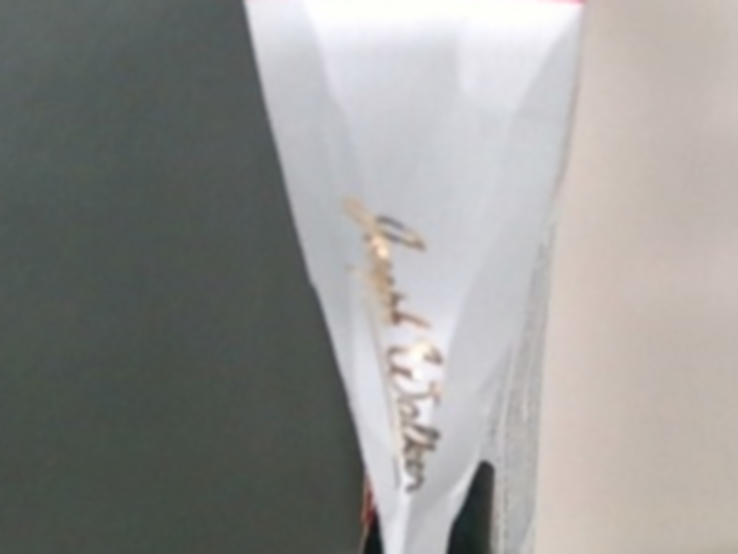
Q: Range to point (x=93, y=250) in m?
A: 0.350 metres
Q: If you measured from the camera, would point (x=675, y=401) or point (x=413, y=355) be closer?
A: Point (x=413, y=355)
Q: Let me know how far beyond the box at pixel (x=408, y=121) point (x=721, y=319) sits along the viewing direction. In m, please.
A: 0.219 metres
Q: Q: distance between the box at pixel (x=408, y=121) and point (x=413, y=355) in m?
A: 0.028 metres
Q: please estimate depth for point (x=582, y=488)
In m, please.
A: 0.356 metres
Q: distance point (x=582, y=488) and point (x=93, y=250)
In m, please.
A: 0.189 metres
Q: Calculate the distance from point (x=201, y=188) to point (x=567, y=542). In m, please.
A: 0.180 metres
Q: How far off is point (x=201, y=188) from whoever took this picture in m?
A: 0.341 metres
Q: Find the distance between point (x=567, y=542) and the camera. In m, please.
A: 0.362 metres
